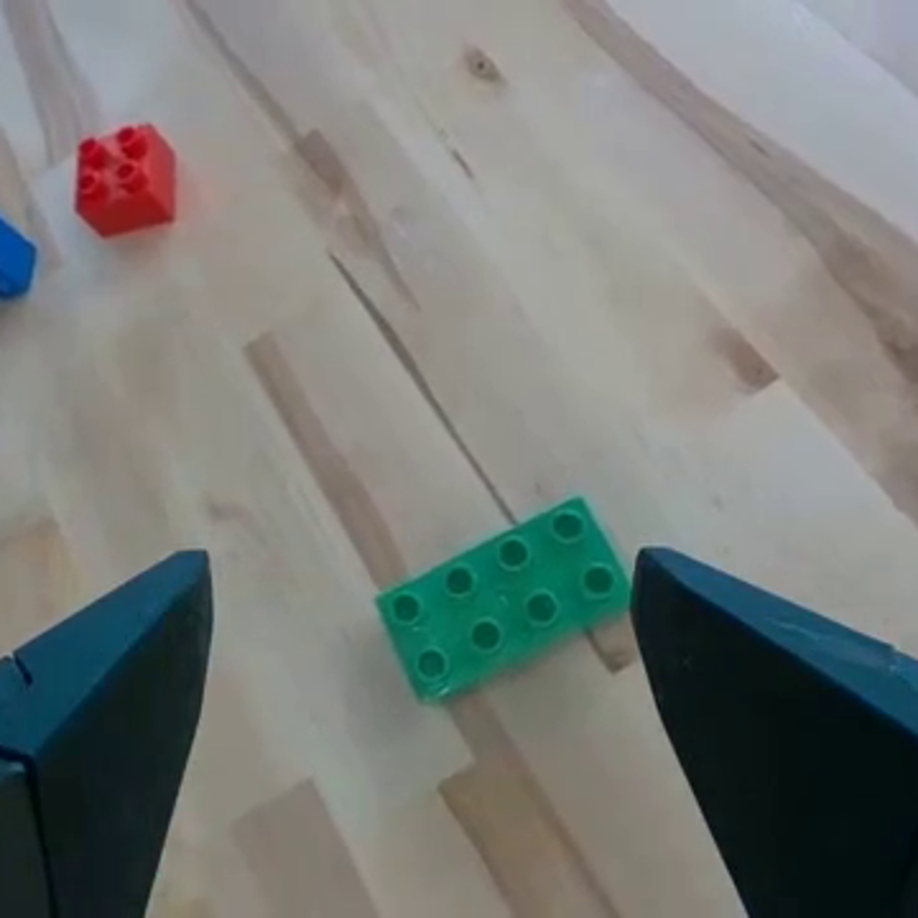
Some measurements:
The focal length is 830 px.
* **hand lateral shift for the green eight-stud block:** right by 1.1in
* **forward gap from the jaw tips along the tool axis to the green eight-stud block:** 3.8in
* **the green eight-stud block vertical displacement from end effector boresight, wrist camera:** down by 2.2in
